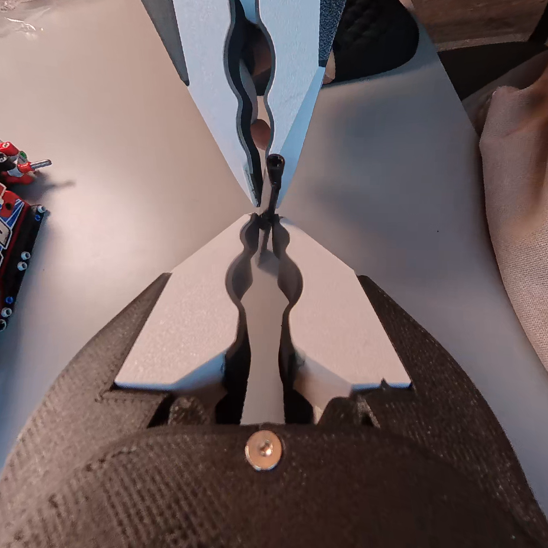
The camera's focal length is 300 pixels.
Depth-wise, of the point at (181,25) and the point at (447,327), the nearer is the point at (181,25).
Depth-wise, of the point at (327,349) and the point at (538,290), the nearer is the point at (327,349).
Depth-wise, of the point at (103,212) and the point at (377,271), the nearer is the point at (377,271).
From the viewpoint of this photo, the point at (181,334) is three inches away.
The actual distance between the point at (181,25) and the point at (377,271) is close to six inches.
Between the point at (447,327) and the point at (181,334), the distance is six inches.
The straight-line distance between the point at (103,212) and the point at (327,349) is eight inches.
